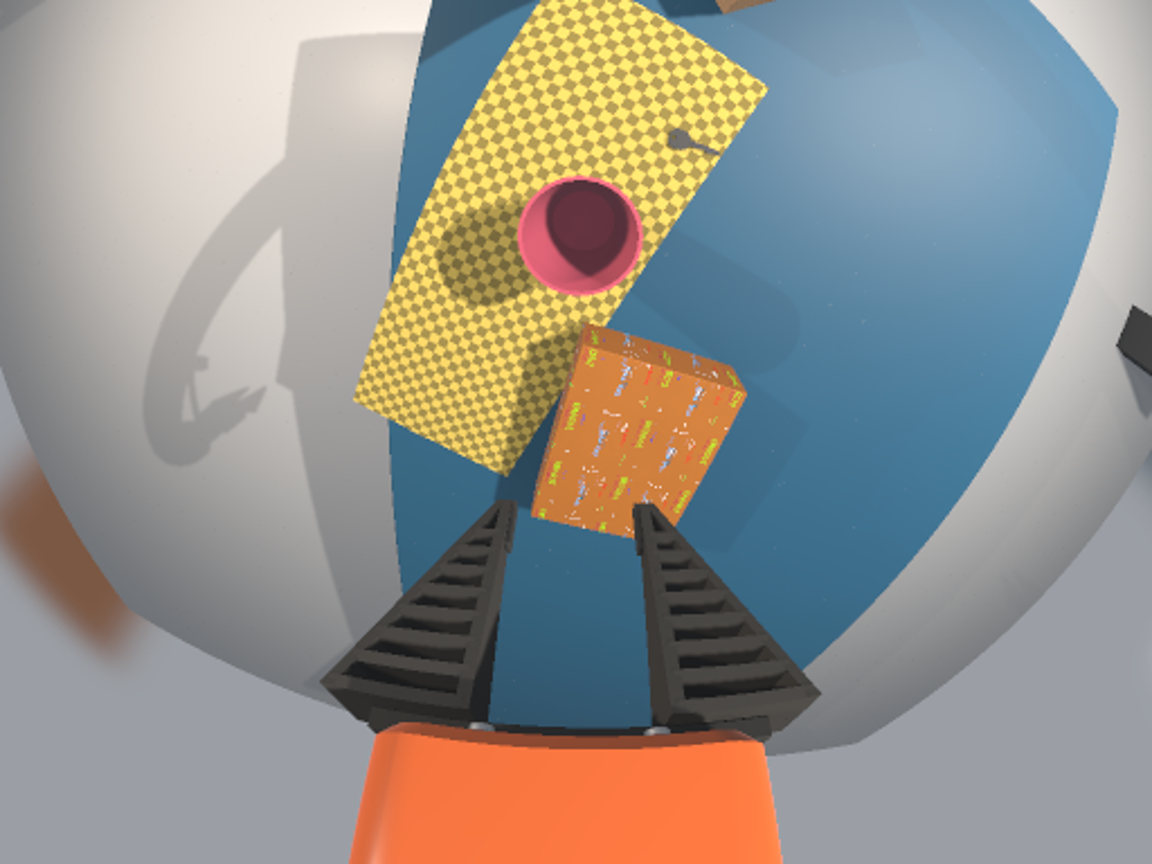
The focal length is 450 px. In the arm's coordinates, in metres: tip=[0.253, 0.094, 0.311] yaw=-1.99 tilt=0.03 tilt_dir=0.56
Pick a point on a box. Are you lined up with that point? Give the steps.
Box: at (633, 430)
Where the gripper would land: (589, 276)
Gap right in the image ≈ 0.046 m
Gap up in the image ≈ -0.128 m
Image right, in the arm's axes = (cos(yaw), sin(yaw)) = (cos(-1.99), sin(-1.99)) = (-0.407, -0.913)
Image up, in the arm's axes = (-sin(yaw), cos(yaw)) = (0.913, -0.407)
Move = gap right · image right + gap up · image up = 0.046 · (-0.407, -0.913) + (-0.128) · (0.913, -0.407) = (-0.136, 0.010) m
New position = tip + move = (0.253, 0.094) + (-0.136, 0.010) = (0.117, 0.104) m
Distance to move = √((-0.136)² + 0.010²) = 0.136 m
Lined up (within 0.02 m)? 0.136 ≥ 0.02, so no
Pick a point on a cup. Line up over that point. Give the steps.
Cup: at (579, 235)
Where the gripper would land: (589, 276)
Gap right in the image ≈ -0.010 m
Gap up in the image ≈ 0.040 m
Image right, in the arm's axes = (cos(yaw), sin(yaw)) = (cos(-1.99), sin(-1.99)) = (-0.407, -0.913)
Image up, in the arm's axes = (-sin(yaw), cos(yaw)) = (0.913, -0.407)
Move = gap right · image right + gap up · image up = -0.010 · (-0.407, -0.913) + 0.040 · (0.913, -0.407) = (0.041, -0.007) m
New position = tip + move = (0.253, 0.094) + (0.041, -0.007) = (0.294, 0.087) m
Distance to move = √(0.041² + (-0.007)²) = 0.042 m
Lined up before the move (within 0.02 m)? 0.042 ≥ 0.02, so no
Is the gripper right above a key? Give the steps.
Key: at (685, 142)
Where the gripper would land: (589, 276)
Gap right in the image ≈ 0.079 m
Gap up in the image ≈ 0.130 m
Image right, in the arm's axes = (cos(yaw), sin(yaw)) = (cos(-1.99), sin(-1.99)) = (-0.407, -0.913)
Image up, in the arm's axes = (-sin(yaw), cos(yaw)) = (0.913, -0.407)
Move = gap right · image right + gap up · image up = 0.079 · (-0.407, -0.913) + 0.130 · (0.913, -0.407) = (0.087, -0.125) m
New position = tip + move = (0.253, 0.094) + (0.087, -0.125) = (0.340, -0.031) m
Distance to move = √(0.087² + (-0.125)²) = 0.152 m
Lined up (within 0.02 m)? 0.152 ≥ 0.02, so no
